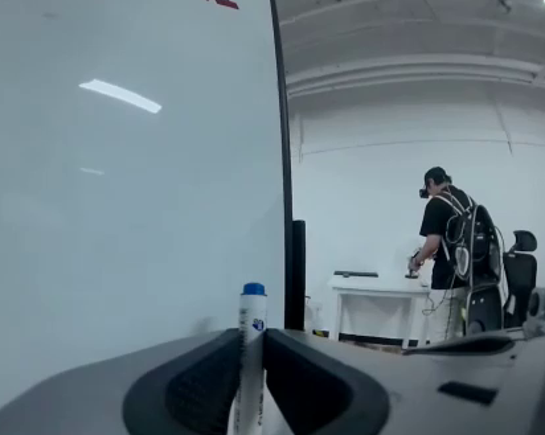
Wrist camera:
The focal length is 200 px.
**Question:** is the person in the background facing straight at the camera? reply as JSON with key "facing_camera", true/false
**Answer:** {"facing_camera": false}

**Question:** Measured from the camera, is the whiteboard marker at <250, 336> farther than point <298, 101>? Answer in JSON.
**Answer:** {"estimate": false}

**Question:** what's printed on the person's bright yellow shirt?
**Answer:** the shirt is black, not yellow

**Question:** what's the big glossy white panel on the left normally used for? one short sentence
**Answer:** It looks like a whiteboard, which is used for writing and drawing with erasable markers.

